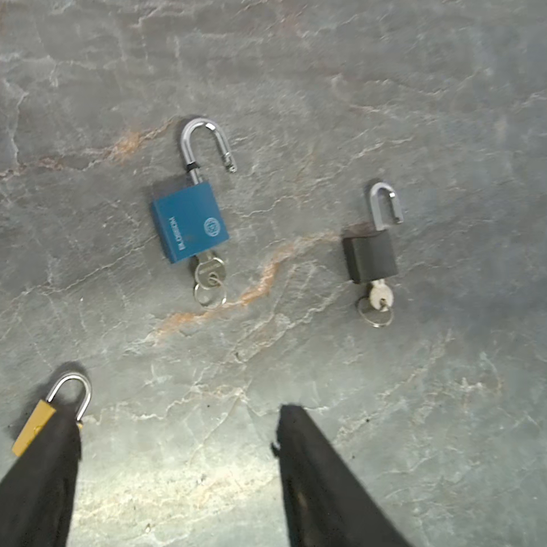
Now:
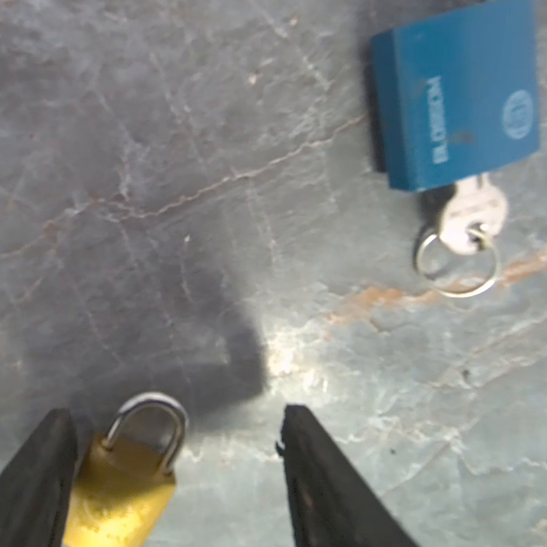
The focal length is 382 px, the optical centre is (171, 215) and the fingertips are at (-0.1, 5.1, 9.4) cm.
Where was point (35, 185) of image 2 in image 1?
[7, 282]
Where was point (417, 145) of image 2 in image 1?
[172, 243]
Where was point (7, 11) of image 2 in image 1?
out of view
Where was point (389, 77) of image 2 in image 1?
[157, 218]
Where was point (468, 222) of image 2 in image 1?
[207, 273]
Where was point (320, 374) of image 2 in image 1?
[159, 363]
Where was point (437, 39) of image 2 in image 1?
[169, 203]
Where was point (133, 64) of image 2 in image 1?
[51, 225]
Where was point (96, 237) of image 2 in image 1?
[37, 304]
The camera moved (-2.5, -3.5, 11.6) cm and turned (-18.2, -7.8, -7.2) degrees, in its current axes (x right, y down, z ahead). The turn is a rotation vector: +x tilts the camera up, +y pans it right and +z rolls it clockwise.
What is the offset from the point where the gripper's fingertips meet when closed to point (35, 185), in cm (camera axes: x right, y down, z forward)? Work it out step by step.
Match in image 1: (7, 282)
Lens distortion: small, but non-square pixels can throw off triangulation
Depth ≈ 9.0 cm
Right of the camera = (x - centre x) × depth / focal length = (35 - 171) × 9.0 / 382 = -3.2 cm
Down from the camera = (y - centre y) × depth / focal length = (185 - 215) × 9.0 / 382 = -0.7 cm
Offset = (right, down, depth) - fingertips = (-3.2, -0.7, 9.0) - (-0.1, 5.1, 9.4) = (-3.1, -5.8, -0.4) cm
If I closed now, would that point be between the fingertips? no
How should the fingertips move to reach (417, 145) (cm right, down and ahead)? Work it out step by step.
Match in image 1: (172, 243)
Lens distortion: small
Corrected for the turn = (172, 243) rotated by (18.2, 7.8, 7.2) degrees = (230, 123)
Disparity in x = 230 - 417 = -187 px
Pixels from centre = 230 - 171 = 59 px
Depth = (focal length × move right - pixels from centre × move ahead) / disparity = (382 × (-2.5) - 59 × 11.6) / (-187) = (-955 - 684.4) / (-187) = -1639.4 / (-187) = 8.8 cm
Right of the camera = (x - centre x) × depth / focal length = (417 - 171) × 8.8 / 382 = 5.7 cm
Down from the camera = (y - centre y) × depth / focal length = (145 - 215) × 8.8 / 382 = -1.6 cm
Offset = (right, down, depth) - fingertips = (5.7, -1.6, 8.8) - (-0.1, 5.1, 9.4) = (5.8, -6.7, -0.6) cm
If I closed now, would that point be between the fingertips? no
